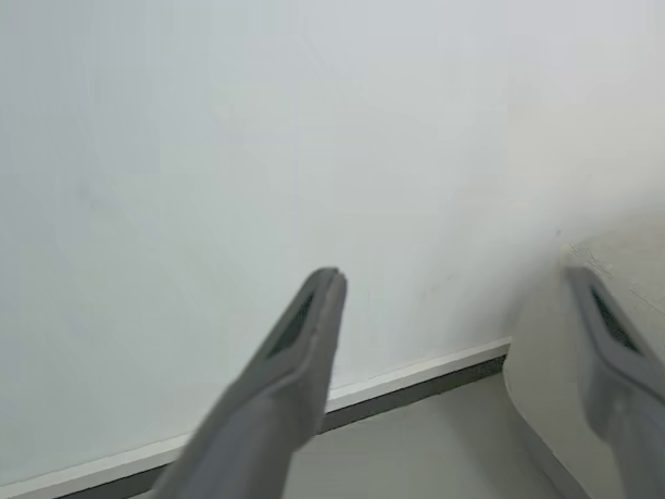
The range from the camera to the spot at pixel 111,475 is 61.1 centimeters.
The image puts the spot at pixel 416,151 at a depth of 55.1 centimeters.
Measured from the camera, the spot at pixel 239,266 is 54.9 centimeters away.
The distance from the spot at pixel 416,151 to the spot at pixel 415,456 is 40.4 centimeters.
The Euclidean distance from the spot at pixel 111,475 to the spot at pixel 300,148 measures 40.4 centimeters.
Measured from the camera, the spot at pixel 542,141 is 61.1 centimeters away.
Weighing the spot at pixel 619,394 against the spot at pixel 415,456 for camera distance, the nearer is the spot at pixel 619,394.
The depth of the spot at pixel 300,148 is 50.3 centimeters.
